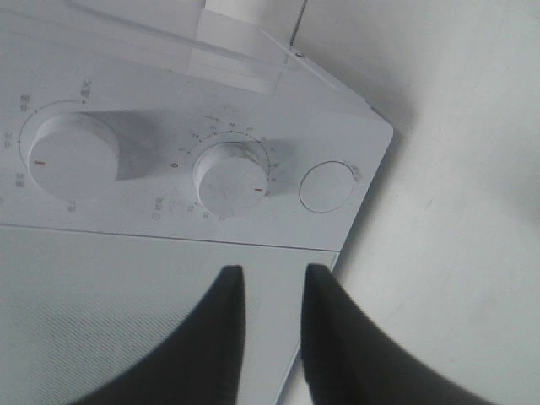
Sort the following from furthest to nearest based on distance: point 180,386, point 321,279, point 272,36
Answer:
1. point 272,36
2. point 321,279
3. point 180,386

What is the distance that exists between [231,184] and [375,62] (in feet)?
0.530

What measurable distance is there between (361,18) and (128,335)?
0.941 feet

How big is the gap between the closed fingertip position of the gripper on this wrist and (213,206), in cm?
10.3

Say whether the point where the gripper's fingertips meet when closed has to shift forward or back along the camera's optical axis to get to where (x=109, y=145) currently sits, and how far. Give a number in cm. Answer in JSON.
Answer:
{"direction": "forward", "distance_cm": 6.7}

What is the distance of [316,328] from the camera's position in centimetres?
9.6

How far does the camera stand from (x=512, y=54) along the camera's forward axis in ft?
0.655

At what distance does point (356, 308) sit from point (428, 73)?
19.9 centimetres

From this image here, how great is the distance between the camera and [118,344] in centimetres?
27.0

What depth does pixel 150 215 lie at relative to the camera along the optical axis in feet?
0.751

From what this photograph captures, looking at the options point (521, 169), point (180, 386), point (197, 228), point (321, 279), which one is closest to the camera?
point (180, 386)

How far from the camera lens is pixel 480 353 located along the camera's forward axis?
19.1cm

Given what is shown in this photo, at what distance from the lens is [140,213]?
0.744ft

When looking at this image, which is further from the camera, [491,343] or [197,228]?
[197,228]

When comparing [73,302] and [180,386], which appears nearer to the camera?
[180,386]

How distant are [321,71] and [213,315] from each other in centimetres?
28.2

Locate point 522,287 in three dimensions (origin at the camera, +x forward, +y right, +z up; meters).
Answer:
(0.177, 0.105, -0.042)

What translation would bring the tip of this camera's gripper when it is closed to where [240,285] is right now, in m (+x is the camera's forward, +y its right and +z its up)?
(-0.016, -0.008, 0.007)

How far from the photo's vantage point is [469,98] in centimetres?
22.0

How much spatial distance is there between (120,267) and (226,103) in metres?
0.113

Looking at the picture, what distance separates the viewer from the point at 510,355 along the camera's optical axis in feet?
0.584

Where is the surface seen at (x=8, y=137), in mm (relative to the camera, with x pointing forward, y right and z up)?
(190, -117, 22)

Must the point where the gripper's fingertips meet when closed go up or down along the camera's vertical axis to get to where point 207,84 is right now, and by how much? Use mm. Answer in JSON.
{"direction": "up", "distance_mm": 80}

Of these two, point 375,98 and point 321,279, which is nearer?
point 321,279

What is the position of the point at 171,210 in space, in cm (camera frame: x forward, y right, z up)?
(23.1, -5.4, -1.3)

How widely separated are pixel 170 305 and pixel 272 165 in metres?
0.113

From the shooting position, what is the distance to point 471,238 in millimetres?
205
